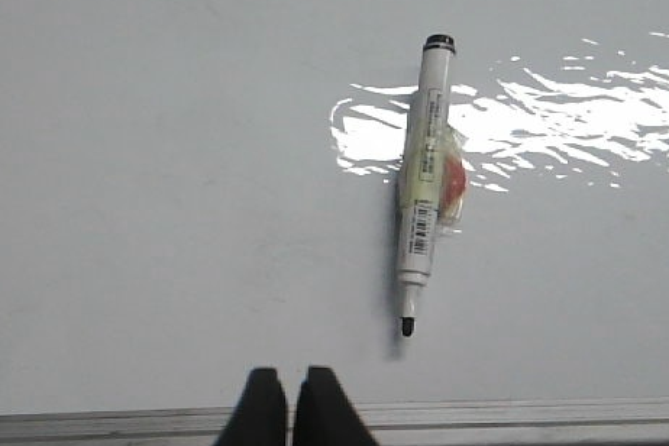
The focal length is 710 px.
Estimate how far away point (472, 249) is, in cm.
32.0
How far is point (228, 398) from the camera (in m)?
0.30
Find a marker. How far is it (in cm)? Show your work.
Pixel: (423, 187)
Endpoints: (409, 335), (433, 35)
Size in pixels = sqrt((433 - 409)**2 + (335 - 35)**2) = 301 px
True size ~ 13.6 cm
Distance = focal length * true size / size in pixels = 710 * 13.6 / 301 = 32.1 cm
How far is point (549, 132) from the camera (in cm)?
34.1
